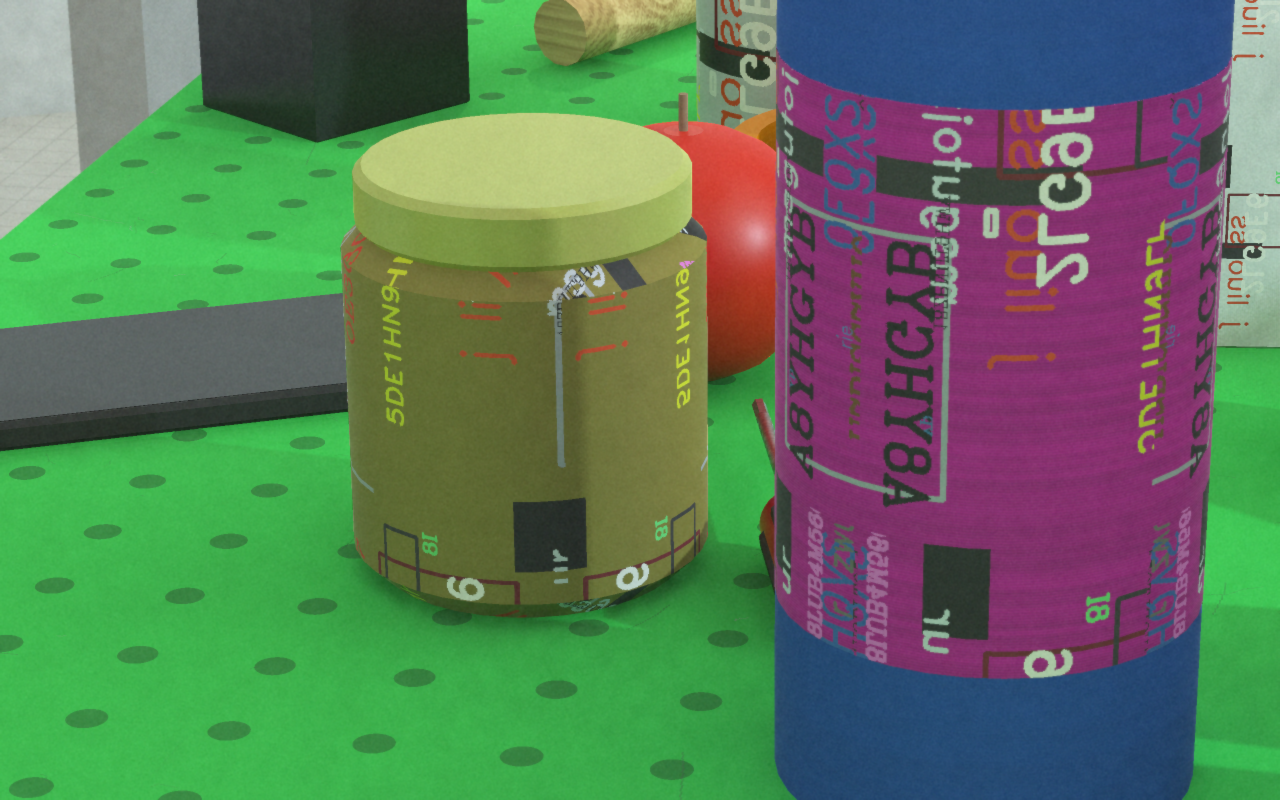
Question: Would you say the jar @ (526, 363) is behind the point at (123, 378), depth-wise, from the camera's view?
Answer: no

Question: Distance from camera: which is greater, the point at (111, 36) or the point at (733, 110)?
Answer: the point at (111, 36)

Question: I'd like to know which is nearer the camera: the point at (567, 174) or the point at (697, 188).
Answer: the point at (567, 174)

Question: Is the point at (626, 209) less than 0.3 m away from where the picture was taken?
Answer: no

